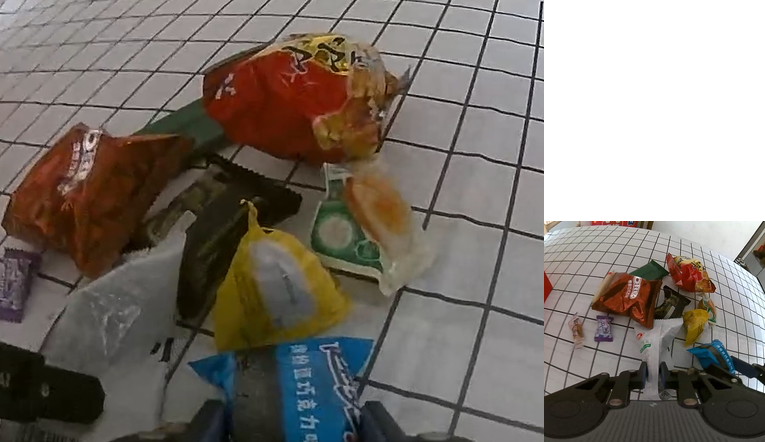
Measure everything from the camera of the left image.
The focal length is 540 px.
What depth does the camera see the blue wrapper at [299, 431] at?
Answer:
12.6 centimeters
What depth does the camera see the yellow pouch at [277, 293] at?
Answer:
19.3 centimeters
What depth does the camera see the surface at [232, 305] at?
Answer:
19.9 centimeters
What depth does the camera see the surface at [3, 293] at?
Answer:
25.4 centimeters
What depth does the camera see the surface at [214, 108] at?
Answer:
24.6 centimeters
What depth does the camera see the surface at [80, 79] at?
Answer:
41.6 centimeters
